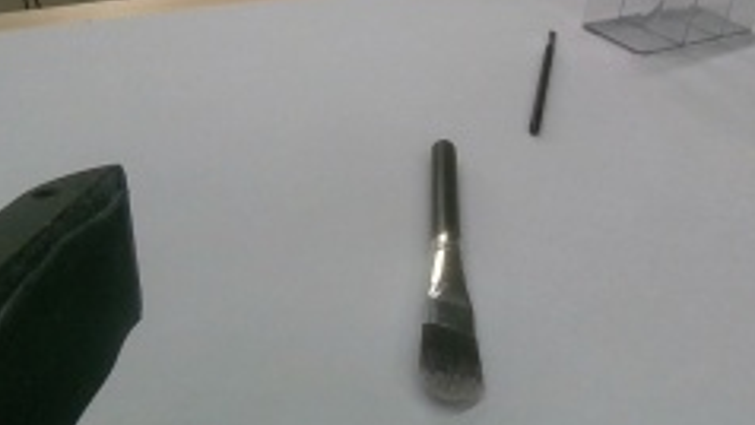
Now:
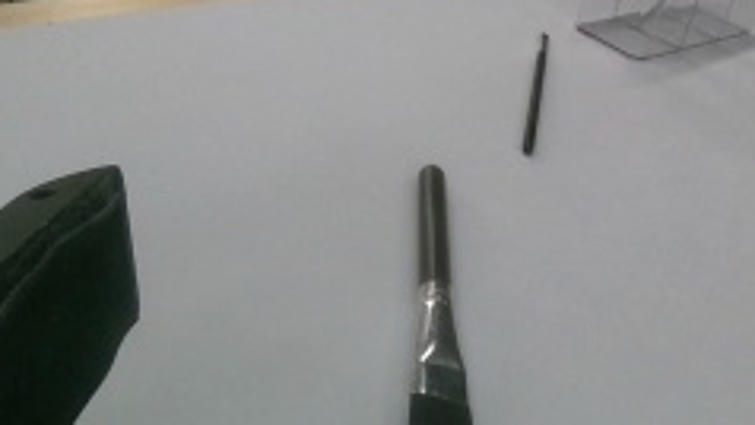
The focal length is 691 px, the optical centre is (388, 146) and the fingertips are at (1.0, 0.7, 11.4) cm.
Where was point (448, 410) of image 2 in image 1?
[457, 339]
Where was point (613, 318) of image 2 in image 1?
[613, 274]
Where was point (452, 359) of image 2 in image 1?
[460, 299]
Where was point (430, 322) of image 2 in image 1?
[440, 268]
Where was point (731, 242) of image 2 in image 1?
[729, 212]
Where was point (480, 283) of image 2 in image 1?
[489, 244]
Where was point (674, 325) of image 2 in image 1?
[672, 280]
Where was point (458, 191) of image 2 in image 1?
[468, 166]
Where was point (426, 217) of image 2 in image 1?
[437, 183]
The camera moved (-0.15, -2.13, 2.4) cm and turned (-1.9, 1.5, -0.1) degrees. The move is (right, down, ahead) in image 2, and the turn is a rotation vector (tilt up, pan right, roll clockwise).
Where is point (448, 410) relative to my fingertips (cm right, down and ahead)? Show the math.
In image 1: (457, 339)
Lens distortion: small
Without the rotation = (457, 339) rotated by (1.9, -1.5, 0.1) degrees = (438, 314)
Shift in y = 314 - 410 = -96 px
Pixels from centre = 314 - 146 = 168 px
Depth = (focal length * move down - pixels from centre * move ahead) / shift = (691 * (-2.13) - 168 * 2.4) / (-96) = (-1471.83 - 403.2) / (-96) = -1875.03 / (-96) = 19.5 cm
Right of the camera = (x - centre x) * depth / focal length = (448 - 388) * 19.5 / 691 = 1.7 cm
Down from the camera = (y - centre y) * depth / focal length = (410 - 146) * 19.5 / 691 = 7.5 cm
From the fingertips = (right, down, depth) - fingertips = (1.7, 7.5, 19.5) - (1.0, 0.7, 11.4) = (0.7, 6.8, 8.1) cm
If I closed now, would that point be between the fingertips? no
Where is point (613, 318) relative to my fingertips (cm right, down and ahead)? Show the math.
In image 1: (613, 274)
Lens distortion: small
Without the rotation = (613, 274) rotated by (1.9, -1.5, 0.1) degrees = (592, 250)
Shift in y = 250 - 318 = -68 px
Pixels from centre = 250 - 146 = 104 px
Depth = (focal length * move down - pixels from centre * move ahead) / shift = (691 * (-2.13) - 104 * 2.4) / (-68) = (-1471.83 - 249.6) / (-68) = -1721.43 / (-68) = 25.3 cm
Right of the camera = (x - centre x) * depth / focal length = (613 - 388) * 25.3 / 691 = 8.2 cm
Down from the camera = (y - centre y) * depth / focal length = (318 - 146) * 25.3 / 691 = 6.3 cm
From the fingertips = (right, down, depth) - fingertips = (8.2, 6.3, 25.3) - (1.0, 0.7, 11.4) = (7.2, 5.6, 13.9) cm
If I closed now, would that point be between the fingertips? no
